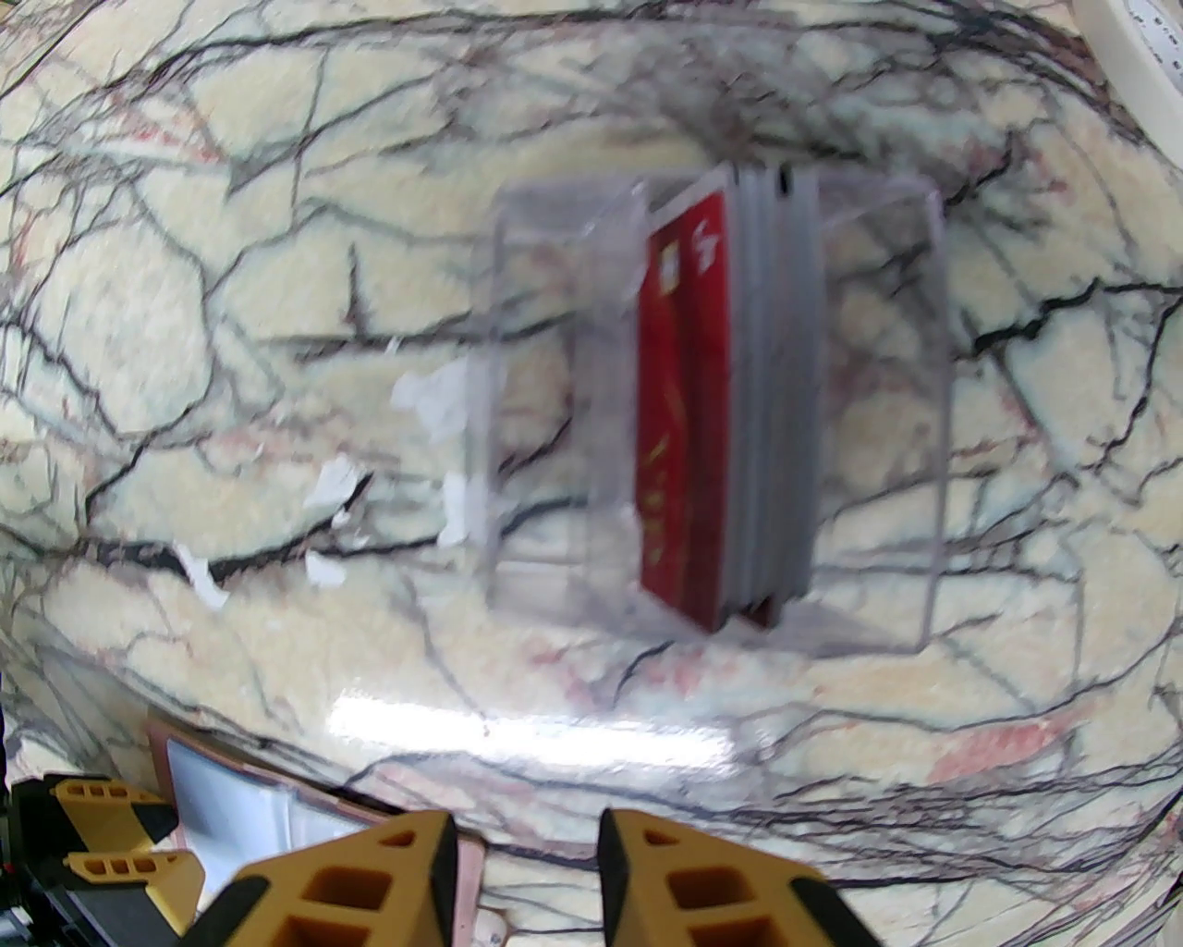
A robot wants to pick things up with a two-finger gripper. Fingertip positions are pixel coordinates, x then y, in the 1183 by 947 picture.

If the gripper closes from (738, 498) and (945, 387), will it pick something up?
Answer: No

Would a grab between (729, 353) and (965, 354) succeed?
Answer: No

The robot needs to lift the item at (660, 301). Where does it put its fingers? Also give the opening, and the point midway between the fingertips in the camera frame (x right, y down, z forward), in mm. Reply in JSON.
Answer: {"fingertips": [[607, 391], [833, 405]], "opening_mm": 54, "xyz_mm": [43, -18, 136]}

